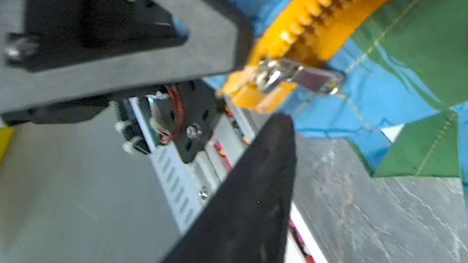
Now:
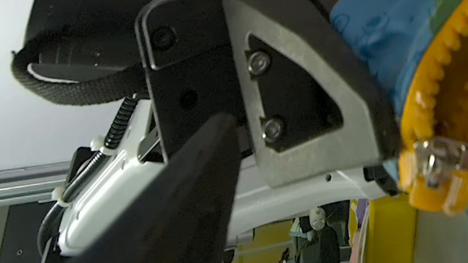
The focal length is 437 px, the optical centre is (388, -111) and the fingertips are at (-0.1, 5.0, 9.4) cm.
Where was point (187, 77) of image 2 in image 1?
out of view
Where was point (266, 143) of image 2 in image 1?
[9, 61]
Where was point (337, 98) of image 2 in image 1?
[188, 20]
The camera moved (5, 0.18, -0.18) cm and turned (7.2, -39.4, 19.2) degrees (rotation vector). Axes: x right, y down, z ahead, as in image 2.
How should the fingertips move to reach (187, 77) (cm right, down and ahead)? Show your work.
Same point in image 1: out of view, so can't triangulate
Depth by eye: about 13.7 cm
Right of the camera: about -6.3 cm
Down from the camera: about 5.5 cm
From the fingertips = (right, down, depth) - fingertips = (-6.3, 5.5, 13.7) - (-0.1, 5.0, 9.4) = (-6.2, 0.5, 4.3) cm
Between the fingers? no
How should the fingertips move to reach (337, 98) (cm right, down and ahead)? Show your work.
Same point in image 1: (188, 20)
Lens distortion: small
Corrected for the turn = (188, 20) rotated by (-7.2, 39.4, -19.2) degrees = (562, 87)
Parallax in x = 562 - 337 = 225 px
Pixels from centre = 562 - 388 = 174 px
Depth = (focal length * move right - pixels from centre * move ahead) / parallax = (437 * 5 - 174 * (-0.18)) / 225 = (2185 - (-31.32)) / 225 = 2216.32 / 225 = 9.9 cm
Right of the camera: about -1.2 cm
Down from the camera: about 4.4 cm
From the fingertips = (right, down, depth) - fingertips = (-1.2, 4.4, 9.9) - (-0.1, 5.0, 9.4) = (-1.1, -0.6, 0.5) cm
Between the fingers? maybe
